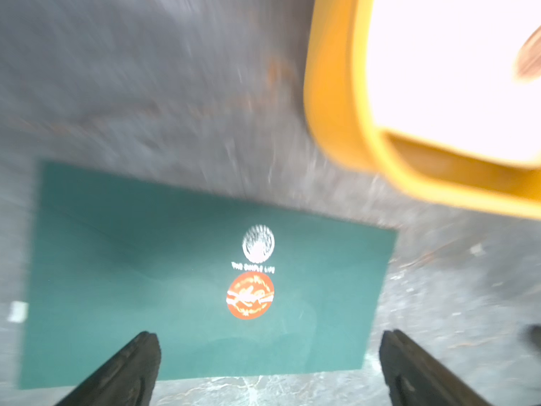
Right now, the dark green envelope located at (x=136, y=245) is 84 mm from the gripper tips.
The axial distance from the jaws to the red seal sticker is 52 mm.
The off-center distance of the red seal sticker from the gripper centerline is 12 mm to the left.
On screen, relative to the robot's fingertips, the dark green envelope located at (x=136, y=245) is higher.
